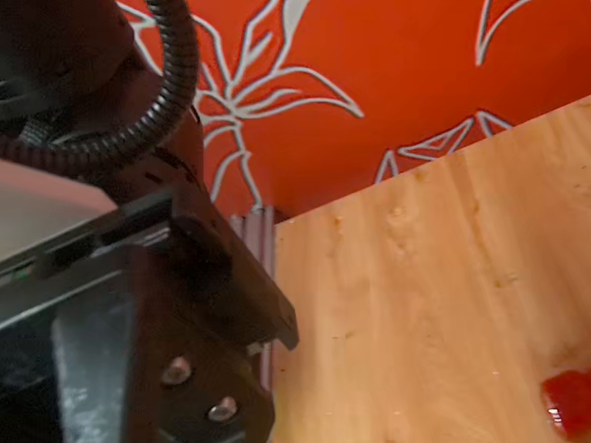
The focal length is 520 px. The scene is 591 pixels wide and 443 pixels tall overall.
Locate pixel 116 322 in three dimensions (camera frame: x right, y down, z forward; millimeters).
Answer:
(-36, 21, 122)

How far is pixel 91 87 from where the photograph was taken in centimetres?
18.5

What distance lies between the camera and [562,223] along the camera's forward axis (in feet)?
1.63

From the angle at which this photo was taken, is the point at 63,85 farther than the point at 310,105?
No

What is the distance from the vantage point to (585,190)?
20.11 inches

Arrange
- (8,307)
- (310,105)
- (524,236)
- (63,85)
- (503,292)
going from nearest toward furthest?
(8,307), (63,85), (503,292), (524,236), (310,105)

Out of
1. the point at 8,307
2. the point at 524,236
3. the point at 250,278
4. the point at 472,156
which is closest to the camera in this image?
the point at 8,307

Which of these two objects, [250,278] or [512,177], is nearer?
[250,278]

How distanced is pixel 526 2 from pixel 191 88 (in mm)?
572

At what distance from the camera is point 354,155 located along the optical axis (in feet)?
2.36

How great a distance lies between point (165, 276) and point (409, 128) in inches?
23.75

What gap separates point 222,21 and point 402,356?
0.40m

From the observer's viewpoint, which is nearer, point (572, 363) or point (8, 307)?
point (8, 307)

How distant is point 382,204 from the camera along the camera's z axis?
2.170 feet

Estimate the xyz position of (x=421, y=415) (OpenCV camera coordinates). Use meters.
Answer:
(0.111, 0.161, 0.437)

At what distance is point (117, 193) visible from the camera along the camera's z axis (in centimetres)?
16.8

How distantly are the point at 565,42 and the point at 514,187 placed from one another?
0.21m

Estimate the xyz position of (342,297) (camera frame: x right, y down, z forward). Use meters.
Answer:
(0.055, 0.080, 0.584)

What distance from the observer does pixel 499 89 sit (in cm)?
66.0

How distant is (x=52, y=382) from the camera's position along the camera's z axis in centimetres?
14.4

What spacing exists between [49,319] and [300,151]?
0.60 metres

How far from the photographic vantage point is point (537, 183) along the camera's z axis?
55.3 cm

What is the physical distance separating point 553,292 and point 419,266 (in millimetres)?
154
